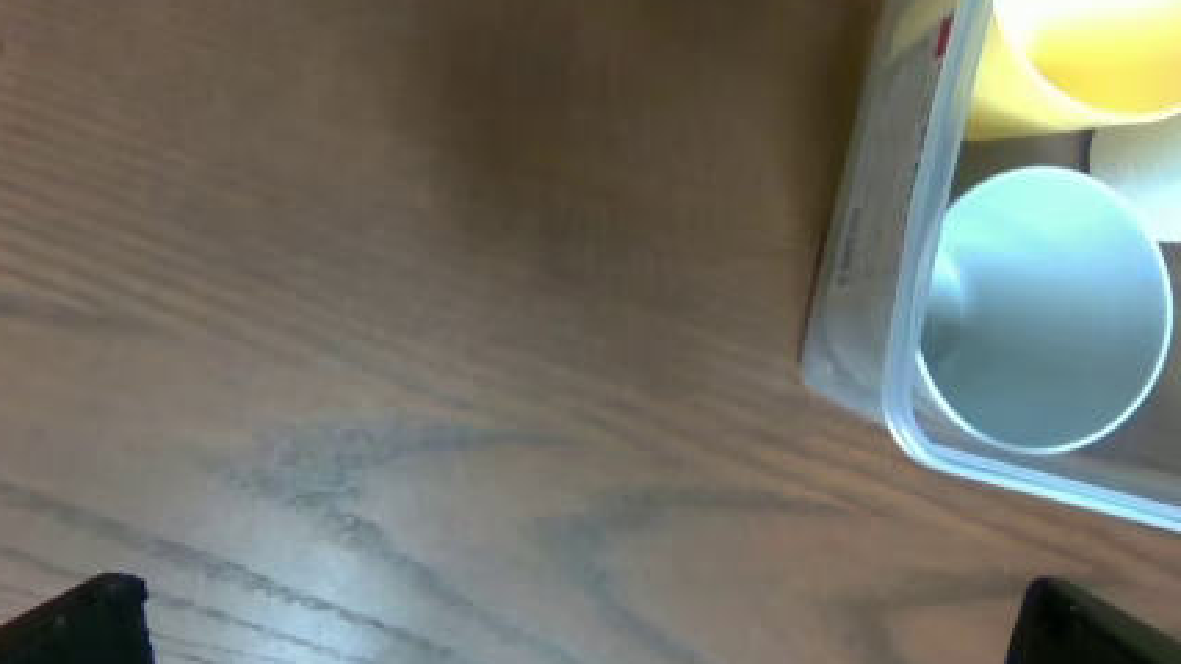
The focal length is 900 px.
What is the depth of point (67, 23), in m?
0.29
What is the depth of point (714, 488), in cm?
31.8
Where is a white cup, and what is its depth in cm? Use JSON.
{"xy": [1049, 311], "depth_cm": 27.9}
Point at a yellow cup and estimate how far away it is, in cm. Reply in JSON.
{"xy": [1124, 1], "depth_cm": 26.7}
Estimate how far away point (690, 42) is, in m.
0.32
